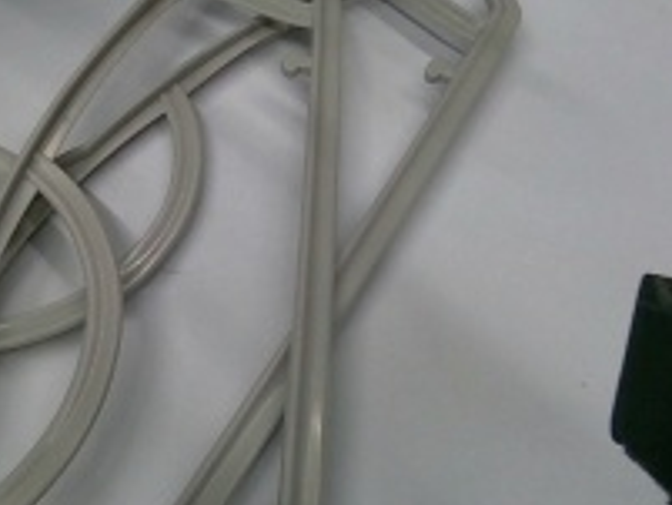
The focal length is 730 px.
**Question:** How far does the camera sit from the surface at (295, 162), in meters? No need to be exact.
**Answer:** 0.25 m

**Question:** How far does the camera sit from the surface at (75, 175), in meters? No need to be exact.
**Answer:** 0.23 m

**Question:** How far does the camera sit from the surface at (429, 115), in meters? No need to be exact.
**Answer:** 0.26 m

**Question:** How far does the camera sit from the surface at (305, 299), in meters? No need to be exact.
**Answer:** 0.21 m

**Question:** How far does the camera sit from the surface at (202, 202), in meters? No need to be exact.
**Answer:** 0.23 m

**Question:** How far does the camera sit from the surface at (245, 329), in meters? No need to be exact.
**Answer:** 0.21 m

